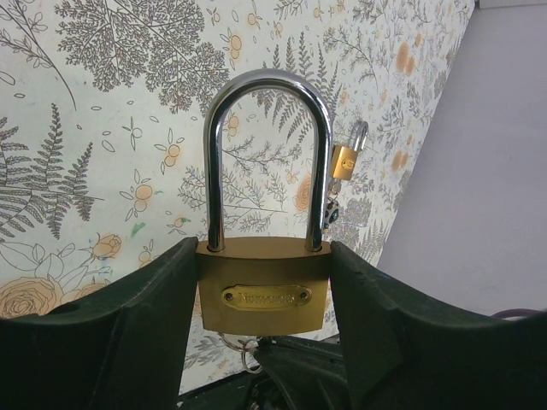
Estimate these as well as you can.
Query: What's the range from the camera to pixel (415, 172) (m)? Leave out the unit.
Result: 0.715
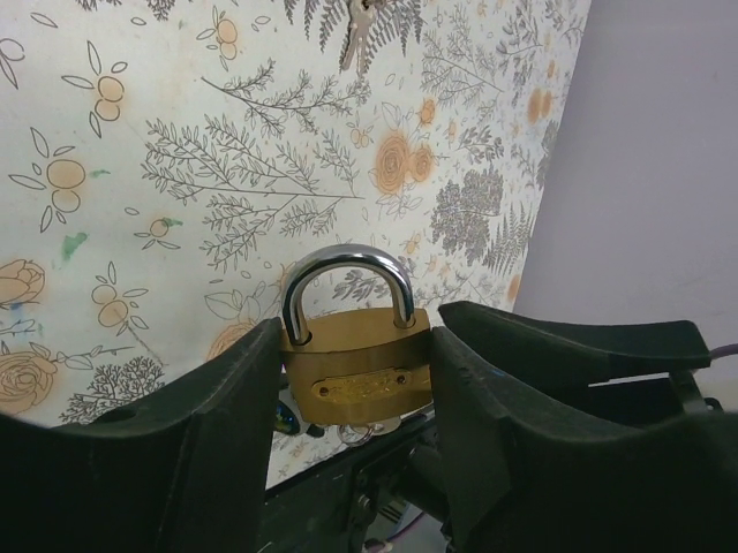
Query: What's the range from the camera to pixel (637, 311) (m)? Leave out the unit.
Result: 0.590
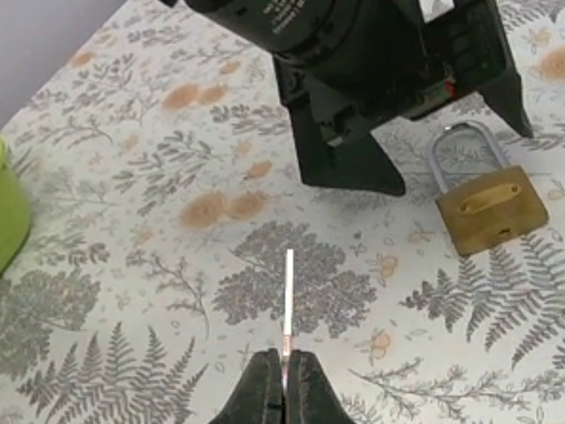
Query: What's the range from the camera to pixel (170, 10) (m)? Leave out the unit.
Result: 0.884
